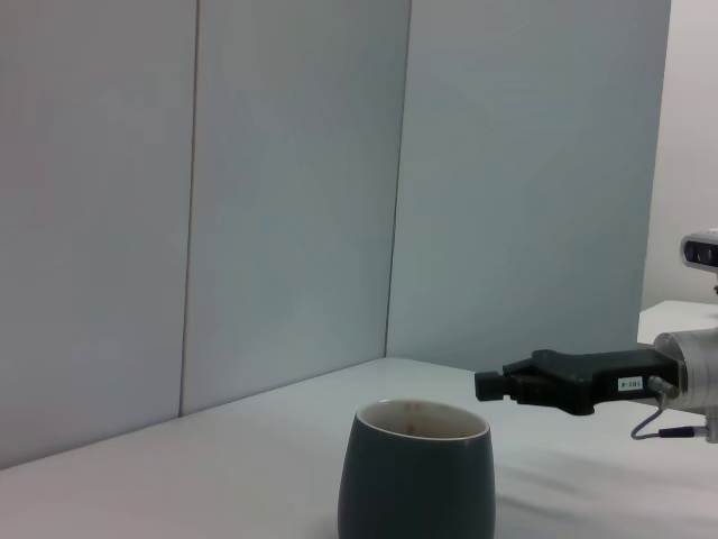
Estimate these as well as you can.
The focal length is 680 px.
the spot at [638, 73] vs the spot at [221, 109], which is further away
The spot at [638, 73]
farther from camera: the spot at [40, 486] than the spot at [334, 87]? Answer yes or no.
No
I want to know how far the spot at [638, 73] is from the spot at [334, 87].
About 0.442 meters
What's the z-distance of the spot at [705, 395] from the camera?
About 0.492 meters
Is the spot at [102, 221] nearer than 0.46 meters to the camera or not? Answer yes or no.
No
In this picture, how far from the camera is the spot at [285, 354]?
About 0.799 meters
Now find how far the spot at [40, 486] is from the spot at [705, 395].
About 0.485 meters
